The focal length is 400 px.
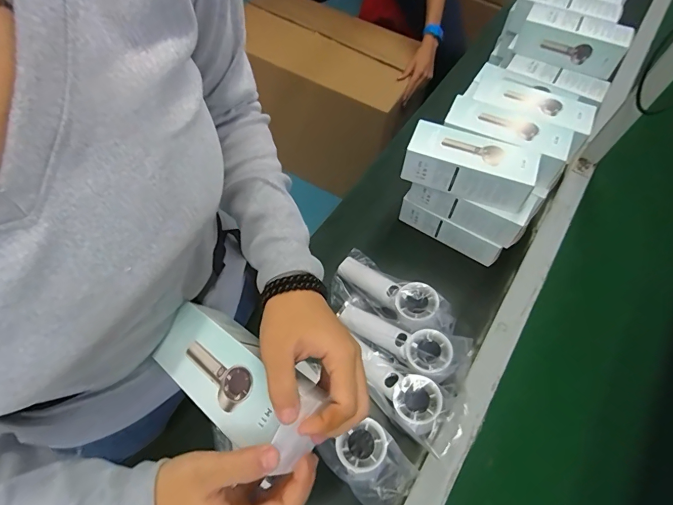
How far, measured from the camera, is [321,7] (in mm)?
1371

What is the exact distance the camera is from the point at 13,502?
0.837ft

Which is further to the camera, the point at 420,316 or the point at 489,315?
the point at 489,315

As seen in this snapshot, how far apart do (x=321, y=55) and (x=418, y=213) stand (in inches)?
35.48

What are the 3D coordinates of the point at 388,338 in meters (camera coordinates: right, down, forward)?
(0.069, 0.114, 0.529)

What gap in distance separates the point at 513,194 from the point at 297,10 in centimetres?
120.2

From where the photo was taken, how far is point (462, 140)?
527 mm

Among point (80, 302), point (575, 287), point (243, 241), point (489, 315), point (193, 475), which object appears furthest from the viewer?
point (575, 287)

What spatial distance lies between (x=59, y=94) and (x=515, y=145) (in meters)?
0.501

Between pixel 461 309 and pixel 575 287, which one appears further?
pixel 575 287

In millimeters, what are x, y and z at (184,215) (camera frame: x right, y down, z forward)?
(-93, -23, 246)

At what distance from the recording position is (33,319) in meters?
0.190

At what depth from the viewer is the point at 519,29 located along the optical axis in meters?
0.716

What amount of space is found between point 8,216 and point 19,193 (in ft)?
0.038

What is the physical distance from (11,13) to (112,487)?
0.268 metres

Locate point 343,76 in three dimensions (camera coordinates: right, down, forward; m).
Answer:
(0.023, -0.558, 1.269)

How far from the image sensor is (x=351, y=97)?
1.251m

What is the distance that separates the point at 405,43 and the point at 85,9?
1308mm

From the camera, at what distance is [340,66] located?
1.278m

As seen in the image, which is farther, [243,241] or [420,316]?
[420,316]

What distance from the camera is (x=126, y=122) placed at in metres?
0.197

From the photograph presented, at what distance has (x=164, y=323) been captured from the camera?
1.161ft

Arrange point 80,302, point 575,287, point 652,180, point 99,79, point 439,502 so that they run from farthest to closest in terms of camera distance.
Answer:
point 652,180 > point 575,287 > point 439,502 > point 80,302 > point 99,79
